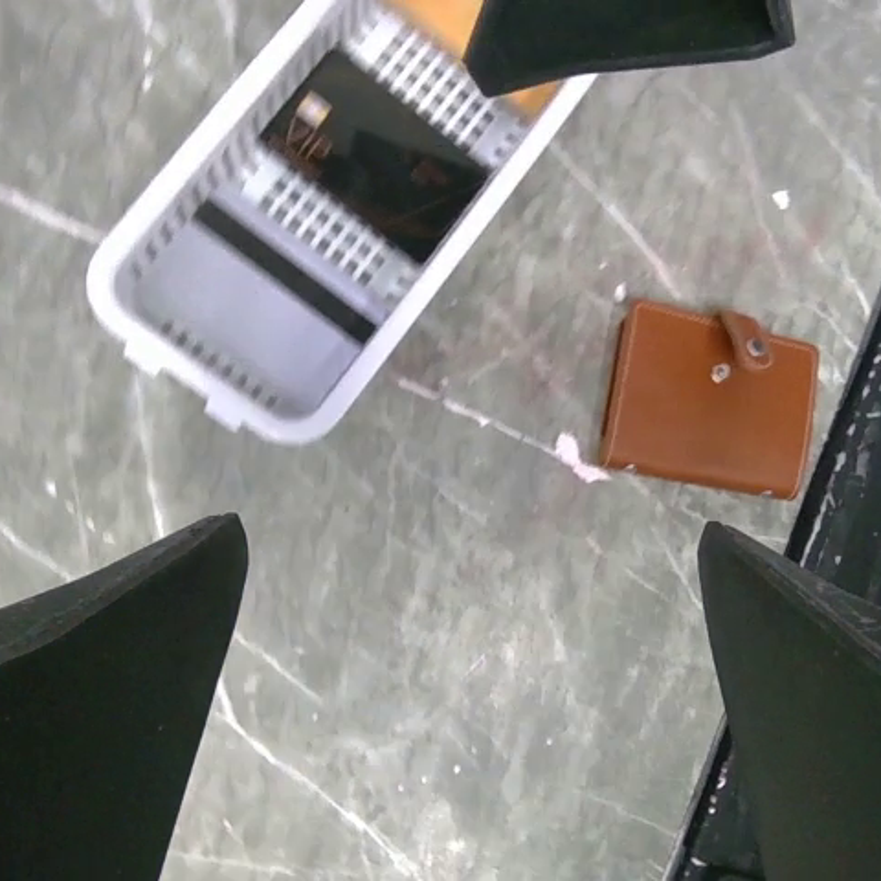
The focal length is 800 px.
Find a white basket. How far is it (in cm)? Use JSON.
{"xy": [188, 331], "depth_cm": 31.9}
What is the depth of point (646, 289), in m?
0.389
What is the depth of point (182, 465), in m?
0.331
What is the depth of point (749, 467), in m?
0.386
